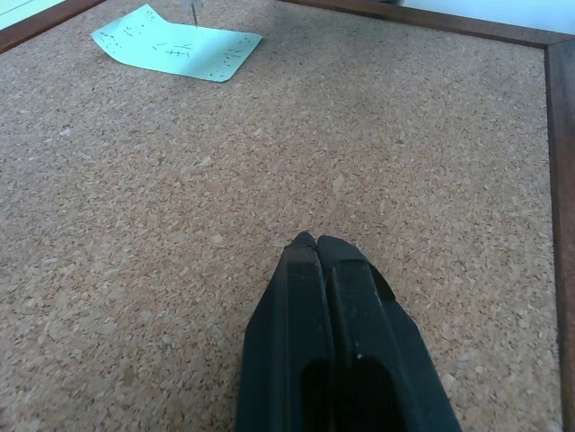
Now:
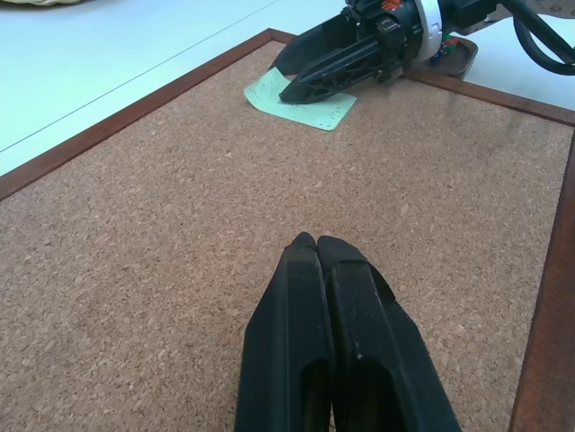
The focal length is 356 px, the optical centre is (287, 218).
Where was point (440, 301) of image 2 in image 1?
hidden
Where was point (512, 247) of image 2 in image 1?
[503, 222]
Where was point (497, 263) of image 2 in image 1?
[486, 250]
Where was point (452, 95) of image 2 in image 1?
[388, 24]
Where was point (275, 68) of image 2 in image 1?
[147, 6]
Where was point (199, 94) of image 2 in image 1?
[32, 51]
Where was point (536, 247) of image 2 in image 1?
[536, 217]
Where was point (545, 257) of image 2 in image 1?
[552, 230]
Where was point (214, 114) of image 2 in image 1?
[51, 76]
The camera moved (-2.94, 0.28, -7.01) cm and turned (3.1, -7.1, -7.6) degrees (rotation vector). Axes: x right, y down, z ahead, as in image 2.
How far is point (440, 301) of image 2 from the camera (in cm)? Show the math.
Match in image 1: hidden, so can't triangulate
Depth ≈ 15.5 cm
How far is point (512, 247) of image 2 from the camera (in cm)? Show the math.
Match in image 1: (503, 222)
Lens distortion: small
Without the rotation = (503, 222) rotated by (-3.1, 7.1, 7.6) degrees = (566, 277)
Shift in x = 566 - 512 = 54 px
Pixels from centre = 566 - 287 = 279 px
Depth = (focal length × move right - pixels from centre × move ahead) / shift = (356 × (-2.94) - 279 × (-7.01)) / 54 = (-1046.64 - (-1955.79)) / 54 = 909.15 / 54 = 16.8 cm
